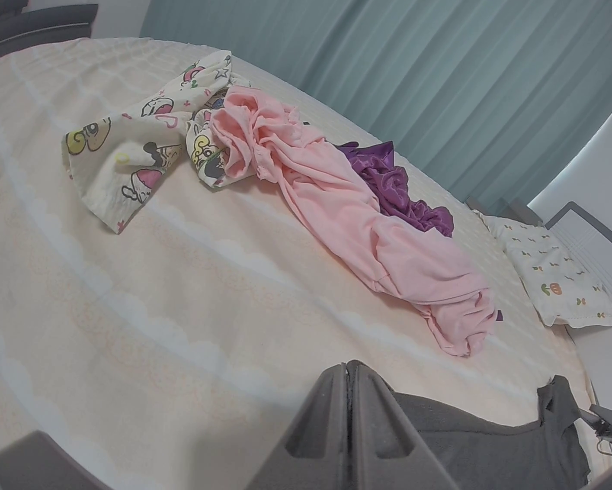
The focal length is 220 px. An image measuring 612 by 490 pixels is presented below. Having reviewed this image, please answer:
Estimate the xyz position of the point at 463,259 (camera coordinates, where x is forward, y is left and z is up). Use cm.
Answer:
(20.8, -17.1, -1.5)

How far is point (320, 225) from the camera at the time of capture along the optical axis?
0.755 ft

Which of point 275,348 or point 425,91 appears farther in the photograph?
point 425,91

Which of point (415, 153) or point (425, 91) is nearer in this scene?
point (425, 91)

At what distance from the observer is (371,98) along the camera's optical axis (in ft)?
3.668

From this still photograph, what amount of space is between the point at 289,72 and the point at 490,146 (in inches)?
50.01

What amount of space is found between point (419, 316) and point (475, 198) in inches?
57.27

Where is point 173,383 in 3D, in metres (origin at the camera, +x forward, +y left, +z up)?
(0.099, 0.072, -0.070)

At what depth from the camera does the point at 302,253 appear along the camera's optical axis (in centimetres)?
20.6

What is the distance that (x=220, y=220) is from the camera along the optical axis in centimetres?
19.2

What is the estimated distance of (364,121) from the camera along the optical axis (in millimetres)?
1199

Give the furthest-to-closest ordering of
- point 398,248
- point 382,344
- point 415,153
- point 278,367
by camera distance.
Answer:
point 415,153, point 398,248, point 382,344, point 278,367

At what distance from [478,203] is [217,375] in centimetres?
160.7

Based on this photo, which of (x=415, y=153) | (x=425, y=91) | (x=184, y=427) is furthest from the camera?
(x=415, y=153)

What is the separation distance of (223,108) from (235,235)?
0.381 feet

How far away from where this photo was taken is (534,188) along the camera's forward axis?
3.253ft

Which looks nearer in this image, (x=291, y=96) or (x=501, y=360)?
(x=501, y=360)

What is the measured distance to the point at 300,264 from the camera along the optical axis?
0.643ft

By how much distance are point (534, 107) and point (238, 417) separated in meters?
1.708

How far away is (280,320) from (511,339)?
0.408 metres

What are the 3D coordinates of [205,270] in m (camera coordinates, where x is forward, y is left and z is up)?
(0.154, 0.071, -0.017)

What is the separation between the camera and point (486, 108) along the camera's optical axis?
890 millimetres

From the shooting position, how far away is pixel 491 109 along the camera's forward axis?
0.881 meters
